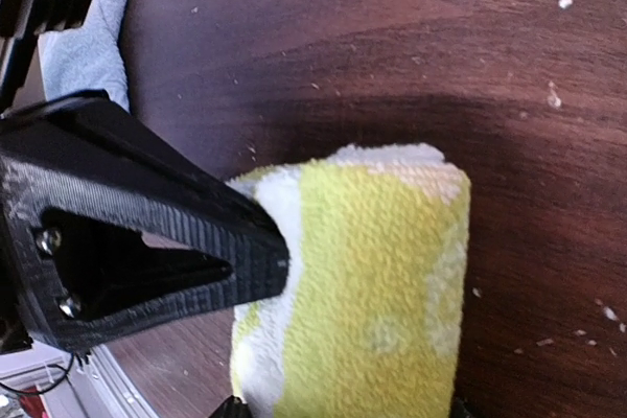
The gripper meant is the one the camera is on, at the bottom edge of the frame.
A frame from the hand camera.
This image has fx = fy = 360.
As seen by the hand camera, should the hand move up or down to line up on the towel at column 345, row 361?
Up
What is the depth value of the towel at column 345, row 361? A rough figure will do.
Around 7 cm
